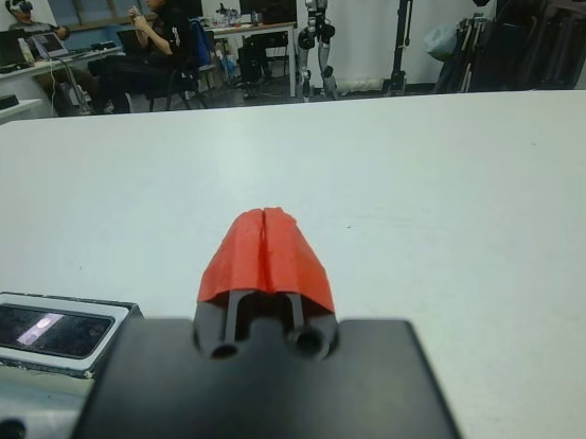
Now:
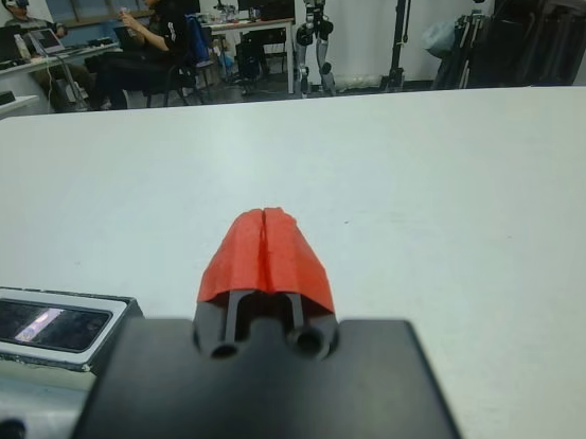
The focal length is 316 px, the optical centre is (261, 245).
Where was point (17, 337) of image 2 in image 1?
[19, 343]
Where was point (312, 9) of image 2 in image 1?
[313, 12]
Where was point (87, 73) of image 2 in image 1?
[90, 77]
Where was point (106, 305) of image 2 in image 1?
[108, 311]
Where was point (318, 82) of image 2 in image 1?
[320, 85]
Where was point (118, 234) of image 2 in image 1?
[120, 239]
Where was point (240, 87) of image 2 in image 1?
[242, 90]
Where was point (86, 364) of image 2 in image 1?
[88, 370]
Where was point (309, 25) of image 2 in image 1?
[311, 29]
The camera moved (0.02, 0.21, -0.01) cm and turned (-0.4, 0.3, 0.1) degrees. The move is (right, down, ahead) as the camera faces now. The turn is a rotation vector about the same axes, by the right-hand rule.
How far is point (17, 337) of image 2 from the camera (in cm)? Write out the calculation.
In image 1: (19, 343)
Lens distortion: small
Corrected for the turn = (19, 343) rotated by (0.4, -0.3, -0.1) degrees = (17, 341)
Parallax in y = 341 − 337 = 4 px, too small to triangulate
Estimated depth ≈ 17.6 cm
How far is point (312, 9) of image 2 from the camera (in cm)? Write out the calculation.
In image 1: (313, 12)
Lens distortion: small
Corrected for the turn = (313, 12) rotated by (0.4, -0.3, -0.1) degrees = (311, 9)
Parallax in x = 311 − 312 = -1 px, too small to triangulate
Estimated depth ≈ 230.3 cm
